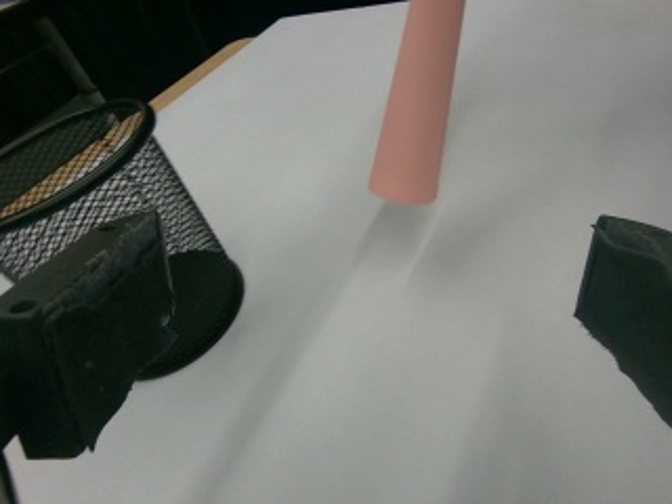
Input: Between the surface at x=101, y=59 and the surface at x=103, y=177, what's the distance? Measure in inches.
Output: 70.8
Input: Can you estimate how far the surface at x=309, y=473 is from the surface at x=656, y=158? Measure in inches.
Output: 8.8
Input: camera to the surface at x=101, y=59 distance pls
Measure in inches.
Output: 64.7
Input: Can you tell if the surface at x=122, y=89 is more than 46 inches away from the camera? Reply YES or NO.
Output: YES
